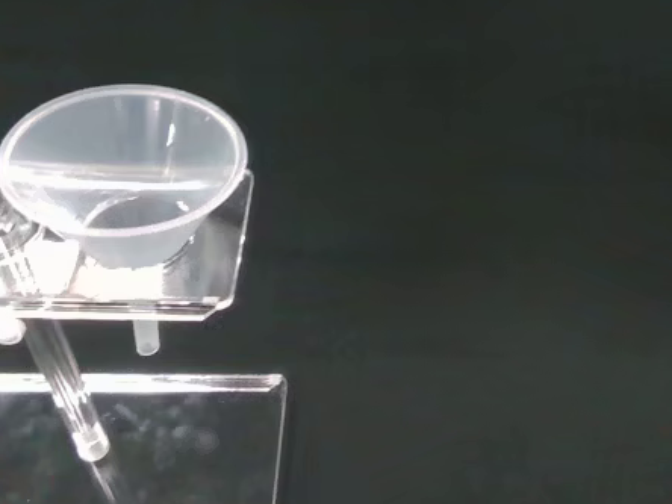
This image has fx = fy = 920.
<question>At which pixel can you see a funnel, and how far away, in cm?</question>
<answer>(123, 174), 37.7 centimeters</answer>
